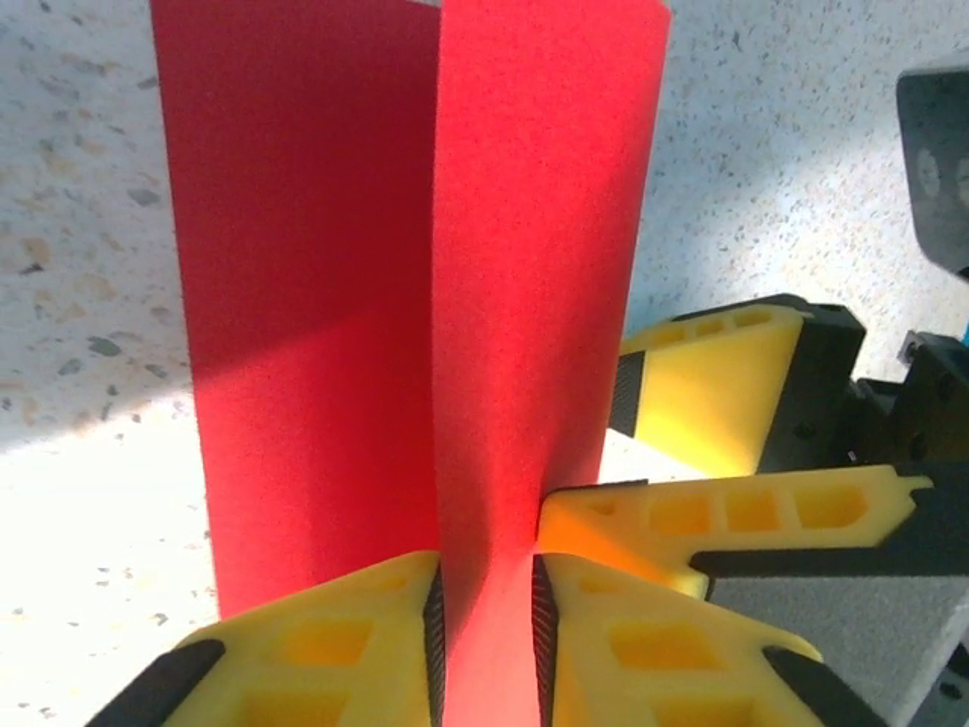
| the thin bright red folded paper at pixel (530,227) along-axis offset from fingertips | 1 inch |
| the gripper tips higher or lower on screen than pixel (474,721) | higher |
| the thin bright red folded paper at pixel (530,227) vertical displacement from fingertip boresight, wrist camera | up 2 inches |
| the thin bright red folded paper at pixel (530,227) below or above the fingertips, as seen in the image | above |
